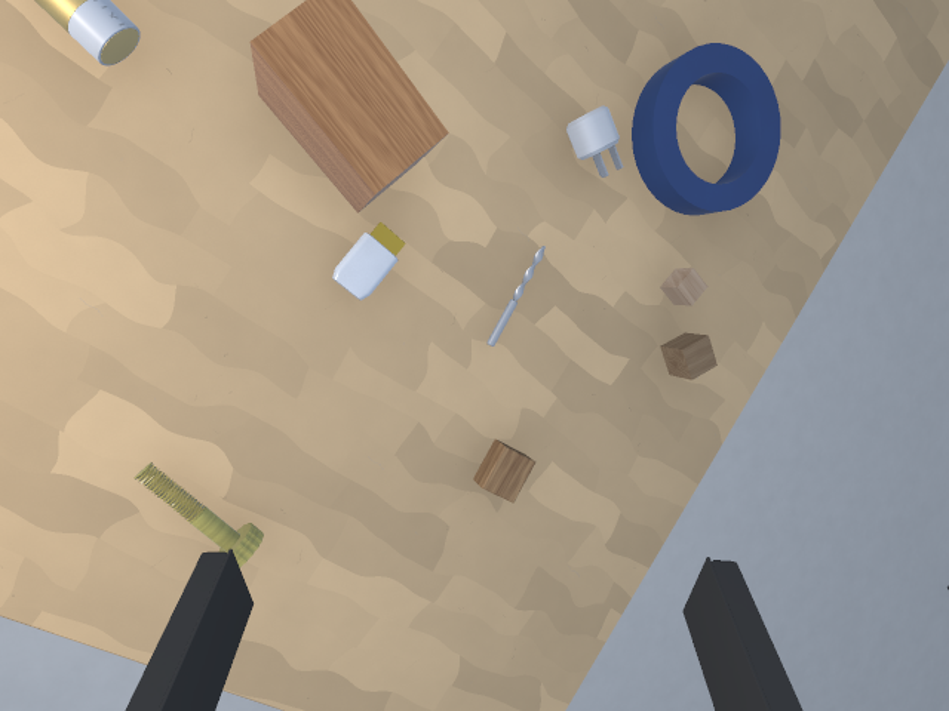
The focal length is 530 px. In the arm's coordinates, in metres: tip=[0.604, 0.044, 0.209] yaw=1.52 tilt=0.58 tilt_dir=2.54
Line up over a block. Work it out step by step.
Block: pixel (504, 471)
Spot straight below the gripper: (352, 389)
Gap right in the picture ~ 0.099 m
Gap up in the picture ~ -0.058 m
Picture right, in the arm's axes = (cos(yaw), sin(yaw)) = (cos(1.52), sin(1.52)) = (0.051, 0.999)
Picture up, in the arm's axes = (-sin(yaw), cos(yaw)) = (-0.999, 0.051)
Move = gap right * picture right + gap up * picture up = 0.099 * (0.051, 0.999) + (-0.058) * (-0.999, 0.051) = (0.063, 0.096) m
New position = tip + move = (0.604, 0.044) + (0.063, 0.096) = (0.667, 0.140) m
Distance to move = sqrt(0.063**2 + 0.096**2) = 0.115 m
Lined up already (within 0.02 m)? 0.115 >= 0.02, so no
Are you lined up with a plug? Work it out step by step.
Plug: pixel (368, 261)
Spot straight below the gripper: (352, 389)
Gap right in the picture ~ 0.009 m
Gap up in the picture ~ 0.081 m
Picture right, in the arm's axes = (cos(yaw), sin(yaw)) = (cos(1.52), sin(1.52)) = (0.051, 0.999)
Picture up, in the arm's axes = (-sin(yaw), cos(yaw)) = (-0.999, 0.051)
Move = gap right * picture right + gap up * picture up = 0.009 * (0.051, 0.999) + 0.081 * (-0.999, 0.051) = (-0.080, 0.013) m
New position = tip + move = (0.604, 0.044) + (-0.080, 0.013) = (0.524, 0.057) m
Distance to move = sqrt((-0.080)**2 + 0.013**2) = 0.081 m
Lined up (within 0.02 m)? 0.081 >= 0.02, so no
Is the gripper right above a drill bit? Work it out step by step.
Drill bit: pixel (516, 296)
Spot straight below the gripper: (352, 389)
Gap right in the picture ~ 0.110 m
Gap up in the picture ~ 0.061 m
Picture right, in the arm's axes = (cos(yaw), sin(yaw)) = (cos(1.52), sin(1.52)) = (0.051, 0.999)
Picture up, in the arm's axes = (-sin(yaw), cos(yaw)) = (-0.999, 0.051)
Move = gap right * picture right + gap up * picture up = 0.110 * (0.051, 0.999) + 0.061 * (-0.999, 0.051) = (-0.055, 0.113) m
New position = tip + move = (0.604, 0.044) + (-0.055, 0.113) = (0.549, 0.157) m
Distance to move = sqrt((-0.055)**2 + 0.113**2) = 0.126 m
Lined up (within 0.02 m)? 0.126 >= 0.02, so no
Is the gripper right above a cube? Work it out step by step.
Cube: pixel (688, 356)
Spot straight below the gripper: (352, 389)
Gap right in the picture ~ 0.241 m
Gap up in the picture ~ 0.018 m
Picture right, in the arm's axes = (cos(yaw), sin(yaw)) = (cos(1.52), sin(1.52)) = (0.051, 0.999)
Picture up, in the arm's axes = (-sin(yaw), cos(yaw)) = (-0.999, 0.051)
Move = gap right * picture right + gap up * picture up = 0.241 * (0.051, 0.999) + 0.018 * (-0.999, 0.051) = (-0.006, 0.242) m
New position = tip + move = (0.604, 0.044) + (-0.006, 0.242) = (0.598, 0.286) m
Distance to move = sqrt((-0.006)**2 + 0.242**2) = 0.242 m
Lined up (within 0.02 m)? 0.242 >= 0.02, so no
